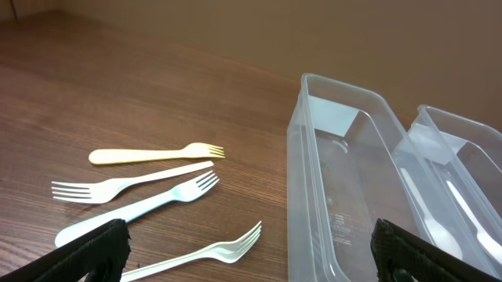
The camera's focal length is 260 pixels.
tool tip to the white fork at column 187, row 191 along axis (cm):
16.1
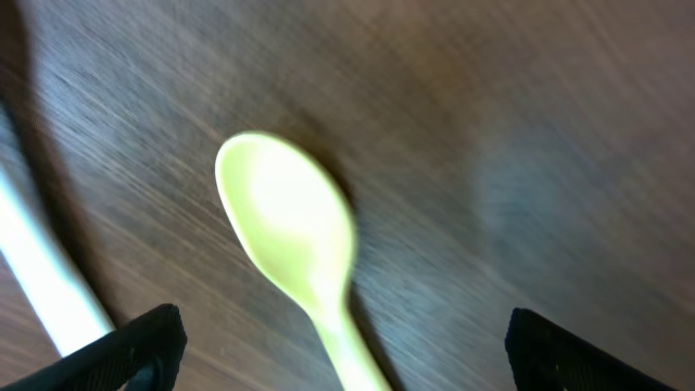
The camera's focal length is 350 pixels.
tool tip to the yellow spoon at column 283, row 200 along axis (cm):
1.6
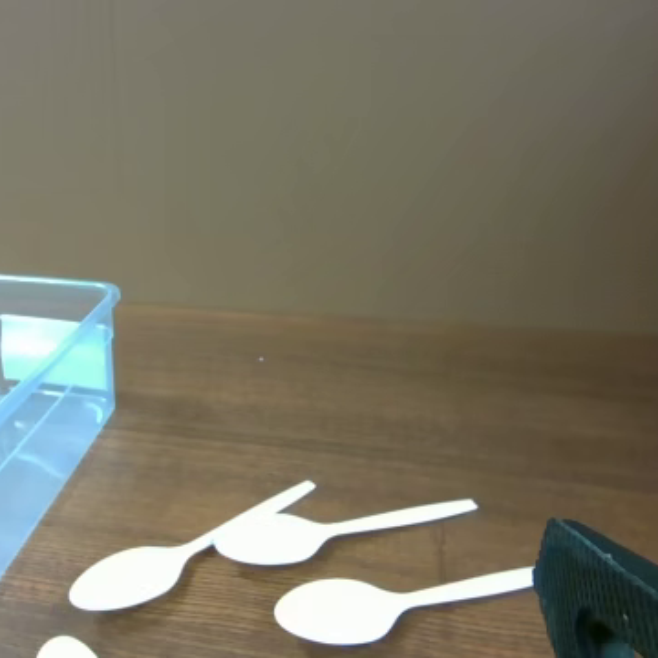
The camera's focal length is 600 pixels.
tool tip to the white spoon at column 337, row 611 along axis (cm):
13.7
